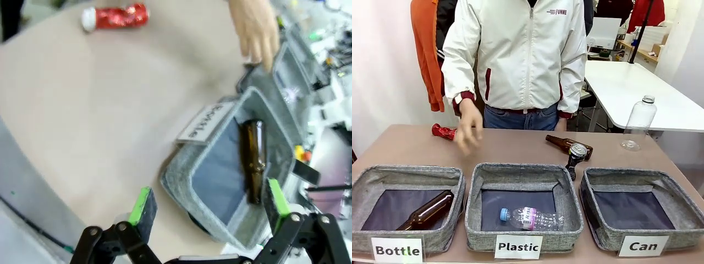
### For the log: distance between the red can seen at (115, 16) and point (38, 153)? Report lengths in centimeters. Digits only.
27.4

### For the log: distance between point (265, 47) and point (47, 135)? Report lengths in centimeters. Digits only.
39.6

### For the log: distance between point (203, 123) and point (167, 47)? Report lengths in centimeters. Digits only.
18.7

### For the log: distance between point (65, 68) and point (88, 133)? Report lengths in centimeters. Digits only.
12.3

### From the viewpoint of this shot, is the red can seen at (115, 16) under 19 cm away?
No.

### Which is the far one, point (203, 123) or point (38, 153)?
point (203, 123)

